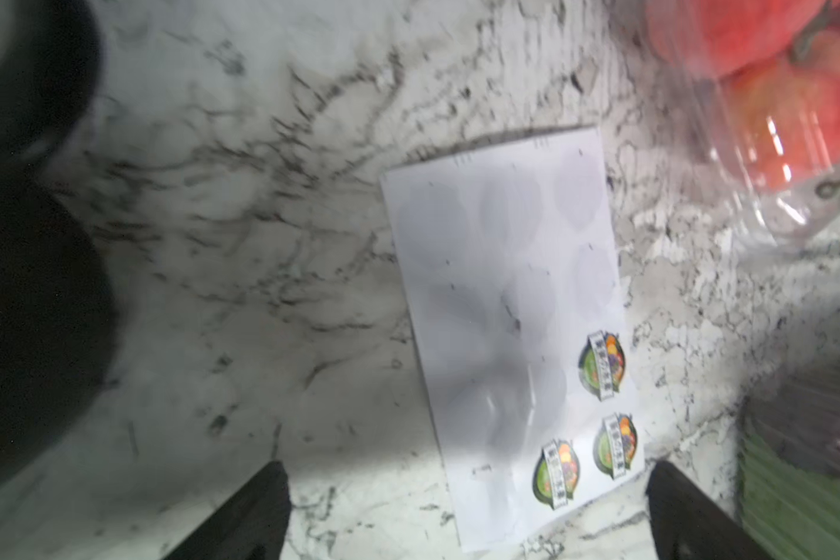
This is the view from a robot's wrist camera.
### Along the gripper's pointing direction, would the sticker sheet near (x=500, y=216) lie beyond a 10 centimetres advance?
no

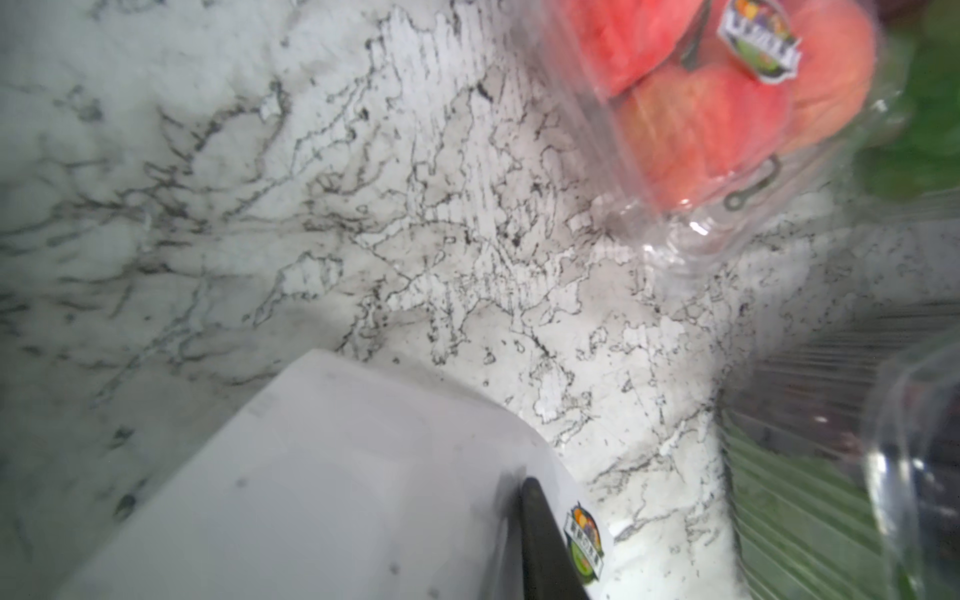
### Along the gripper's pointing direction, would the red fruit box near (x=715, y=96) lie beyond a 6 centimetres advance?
no

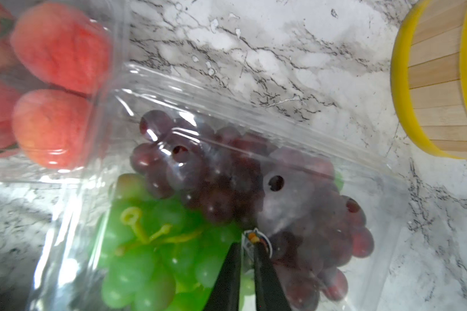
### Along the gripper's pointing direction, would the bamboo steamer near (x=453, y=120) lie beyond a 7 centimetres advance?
yes

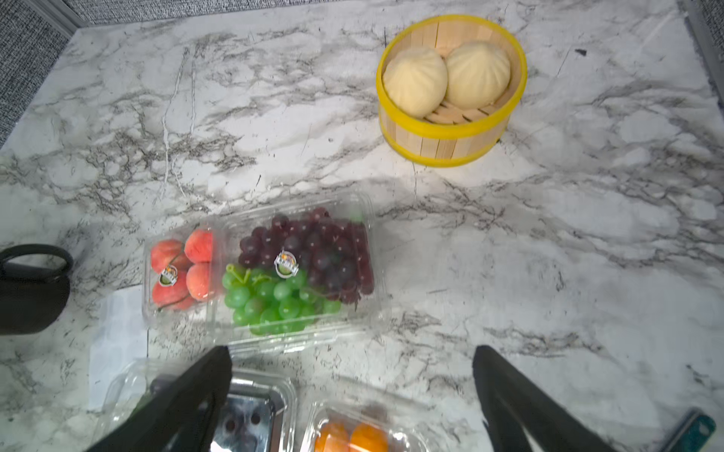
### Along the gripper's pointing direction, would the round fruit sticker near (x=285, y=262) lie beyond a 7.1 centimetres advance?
yes

